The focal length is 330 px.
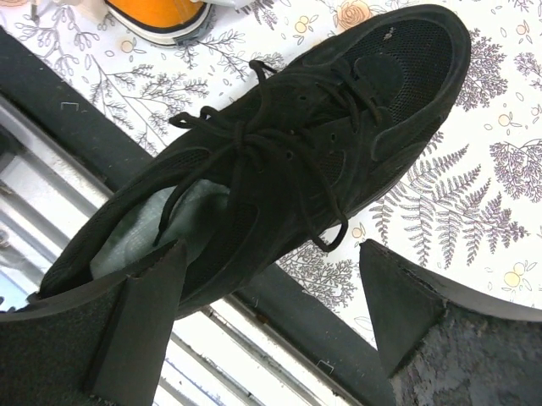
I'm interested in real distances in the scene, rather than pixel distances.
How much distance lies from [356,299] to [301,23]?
211 mm

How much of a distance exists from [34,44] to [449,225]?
336 millimetres

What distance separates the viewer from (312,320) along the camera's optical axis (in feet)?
0.824

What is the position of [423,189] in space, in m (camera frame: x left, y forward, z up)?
(-0.112, 0.248, 0.013)

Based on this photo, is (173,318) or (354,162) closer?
(173,318)

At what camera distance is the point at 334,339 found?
0.251 meters

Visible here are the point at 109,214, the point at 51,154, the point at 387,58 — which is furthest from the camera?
the point at 51,154

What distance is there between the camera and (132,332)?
0.302 feet

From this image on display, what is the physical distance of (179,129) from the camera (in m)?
0.243

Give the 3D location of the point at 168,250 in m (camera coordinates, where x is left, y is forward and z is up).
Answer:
(0.040, 0.126, -0.017)

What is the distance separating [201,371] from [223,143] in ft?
0.573

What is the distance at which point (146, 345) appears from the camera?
102 mm

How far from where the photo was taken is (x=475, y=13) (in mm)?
253

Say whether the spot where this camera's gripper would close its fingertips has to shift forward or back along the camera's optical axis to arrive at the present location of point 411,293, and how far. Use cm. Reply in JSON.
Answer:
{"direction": "back", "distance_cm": 5.7}

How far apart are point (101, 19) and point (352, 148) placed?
21.0 centimetres

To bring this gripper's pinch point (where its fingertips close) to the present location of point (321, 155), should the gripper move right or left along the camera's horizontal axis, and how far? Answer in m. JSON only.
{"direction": "right", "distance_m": 0.025}

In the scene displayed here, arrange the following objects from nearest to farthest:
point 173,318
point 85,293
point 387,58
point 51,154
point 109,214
point 85,293 → point 173,318 → point 109,214 → point 387,58 → point 51,154

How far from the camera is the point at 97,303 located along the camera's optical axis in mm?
78

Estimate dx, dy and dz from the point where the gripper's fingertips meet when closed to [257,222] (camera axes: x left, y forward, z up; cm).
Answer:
(0.8, 1.1, 1.1)

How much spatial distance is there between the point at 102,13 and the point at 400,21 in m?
0.210

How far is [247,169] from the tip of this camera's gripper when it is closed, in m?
0.038

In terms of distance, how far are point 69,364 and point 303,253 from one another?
19.0cm

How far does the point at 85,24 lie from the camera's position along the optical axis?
242mm

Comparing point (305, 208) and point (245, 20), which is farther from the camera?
point (245, 20)

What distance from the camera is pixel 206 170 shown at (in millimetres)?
155

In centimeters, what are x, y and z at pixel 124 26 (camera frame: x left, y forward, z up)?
(11.1, 24.3, 13.4)

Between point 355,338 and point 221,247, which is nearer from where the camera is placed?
point 221,247
